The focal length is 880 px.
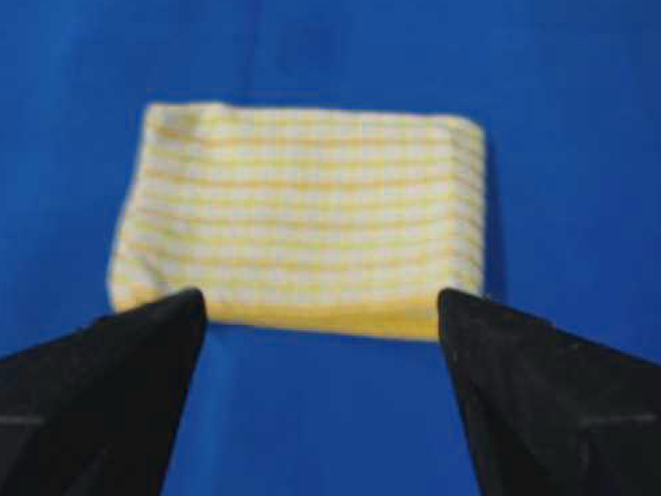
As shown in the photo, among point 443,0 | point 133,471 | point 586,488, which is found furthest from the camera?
point 443,0

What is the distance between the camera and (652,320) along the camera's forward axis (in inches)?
16.54

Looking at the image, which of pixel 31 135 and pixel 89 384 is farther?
pixel 31 135

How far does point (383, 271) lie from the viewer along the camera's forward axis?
0.420m

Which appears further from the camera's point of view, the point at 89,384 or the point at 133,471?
the point at 133,471

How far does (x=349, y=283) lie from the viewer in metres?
0.420

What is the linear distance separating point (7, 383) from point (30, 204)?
386 millimetres

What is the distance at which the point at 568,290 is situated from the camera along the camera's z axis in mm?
431

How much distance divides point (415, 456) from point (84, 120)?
26.8cm

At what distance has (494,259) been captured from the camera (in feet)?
1.450

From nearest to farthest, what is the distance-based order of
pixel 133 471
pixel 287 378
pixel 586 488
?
1. pixel 586 488
2. pixel 133 471
3. pixel 287 378

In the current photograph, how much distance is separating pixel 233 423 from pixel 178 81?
8.73 inches

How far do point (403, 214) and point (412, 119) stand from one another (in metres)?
0.063

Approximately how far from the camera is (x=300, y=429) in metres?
0.387

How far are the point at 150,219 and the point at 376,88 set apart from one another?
0.158 meters

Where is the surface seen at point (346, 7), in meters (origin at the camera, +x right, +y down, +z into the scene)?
(0.010, -0.151, 0.556)

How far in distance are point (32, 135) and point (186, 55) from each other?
0.102m

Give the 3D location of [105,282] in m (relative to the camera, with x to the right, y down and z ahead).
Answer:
(-0.111, 0.017, 0.434)

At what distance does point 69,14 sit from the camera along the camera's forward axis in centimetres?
55.1

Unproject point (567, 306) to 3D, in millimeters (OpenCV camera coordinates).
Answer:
(115, 29, 425)

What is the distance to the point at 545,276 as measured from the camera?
436 mm

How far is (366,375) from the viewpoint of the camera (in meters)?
0.402

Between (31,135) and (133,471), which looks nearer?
(133,471)
